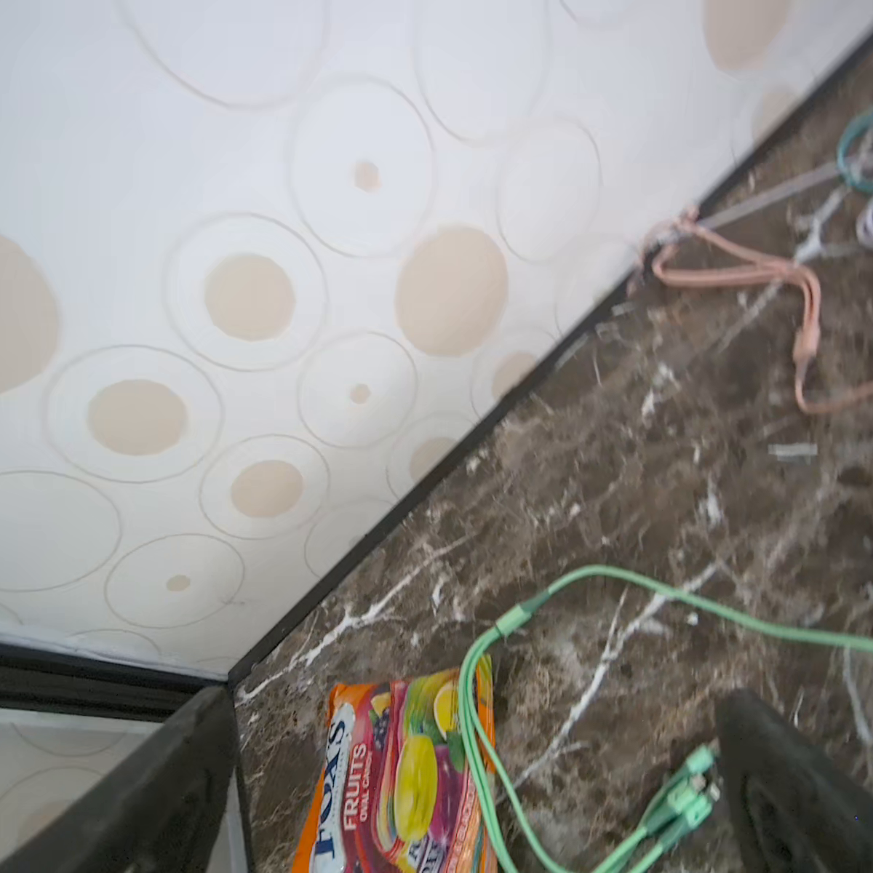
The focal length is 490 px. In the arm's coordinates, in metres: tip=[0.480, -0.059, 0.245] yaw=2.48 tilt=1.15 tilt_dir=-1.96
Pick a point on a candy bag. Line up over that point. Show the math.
Candy bag: at (397, 779)
Spot straight below the gripper: (699, 766)
Gap right in the image ≈ -0.180 m
Gap up in the image ≈ 0.000 m
Image right, in the arm's axes = (cos(yaw), sin(yaw)) = (cos(2.48), sin(2.48)) = (-0.789, 0.614)
Image up, in the arm's axes = (-sin(yaw), cos(yaw)) = (-0.614, -0.789)
Move = gap right × image right + gap up × image up = -0.180 × (-0.789, 0.614) + 0.000 × (-0.614, -0.789) = (0.142, -0.111) m
New position = tip + move = (0.480, -0.059) + (0.142, -0.111) = (0.622, -0.170) m
Distance to move = √(0.142² + (-0.111)²) = 0.180 m
Lined up before the move (within 0.02 m)? 0.180 ≥ 0.02, so no
